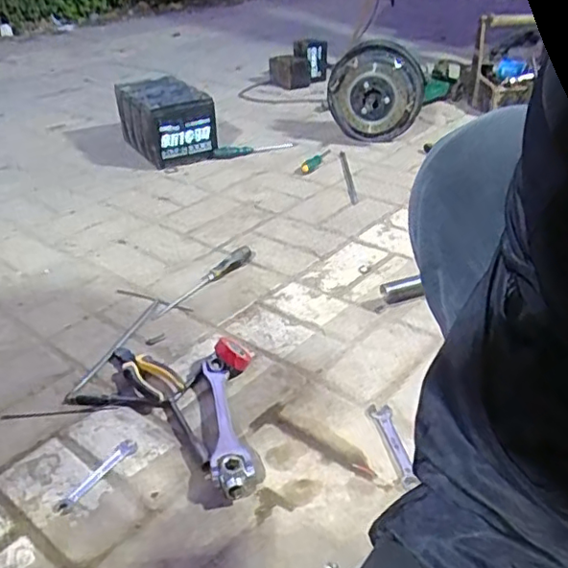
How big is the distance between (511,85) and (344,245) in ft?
3.144

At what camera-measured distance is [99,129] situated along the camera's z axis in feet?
6.059

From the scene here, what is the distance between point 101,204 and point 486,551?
3.892 ft

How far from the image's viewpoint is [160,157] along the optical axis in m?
1.471

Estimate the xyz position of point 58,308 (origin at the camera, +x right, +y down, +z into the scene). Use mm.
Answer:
(-381, 41, 1007)

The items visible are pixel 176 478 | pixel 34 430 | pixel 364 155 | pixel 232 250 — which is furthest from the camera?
pixel 364 155

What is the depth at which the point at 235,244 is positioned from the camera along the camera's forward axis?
1.164 meters

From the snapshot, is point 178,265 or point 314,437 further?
point 178,265

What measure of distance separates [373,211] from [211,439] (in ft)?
2.264

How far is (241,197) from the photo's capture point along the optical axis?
1.367m

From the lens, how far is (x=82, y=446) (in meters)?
0.746

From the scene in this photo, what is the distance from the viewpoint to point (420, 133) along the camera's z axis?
1699 mm

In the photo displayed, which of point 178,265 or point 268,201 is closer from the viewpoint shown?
point 178,265

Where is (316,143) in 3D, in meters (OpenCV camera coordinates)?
(0.089, -0.388, 1.647)

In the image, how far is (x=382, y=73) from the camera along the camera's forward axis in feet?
5.031

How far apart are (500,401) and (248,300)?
714mm

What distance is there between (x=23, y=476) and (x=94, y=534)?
0.134 m

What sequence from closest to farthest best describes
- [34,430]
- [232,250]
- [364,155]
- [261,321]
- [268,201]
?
[34,430] < [261,321] < [232,250] < [268,201] < [364,155]

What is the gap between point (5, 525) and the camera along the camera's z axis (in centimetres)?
65.3

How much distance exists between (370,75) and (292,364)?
0.959 meters

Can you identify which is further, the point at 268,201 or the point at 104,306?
the point at 268,201

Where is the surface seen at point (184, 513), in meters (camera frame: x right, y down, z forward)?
(-0.110, 0.256, 0.664)

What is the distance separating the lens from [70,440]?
756 mm
